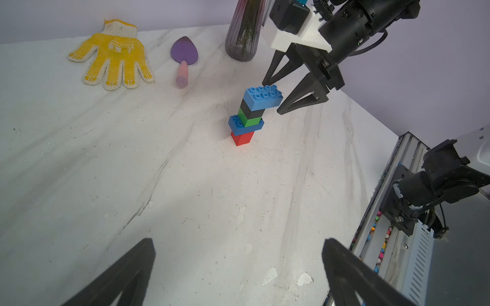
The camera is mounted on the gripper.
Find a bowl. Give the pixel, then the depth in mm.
I don't see a bowl.
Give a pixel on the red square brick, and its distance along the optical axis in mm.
(x=242, y=138), 350 mm
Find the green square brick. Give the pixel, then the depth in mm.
(x=248, y=122), 314 mm
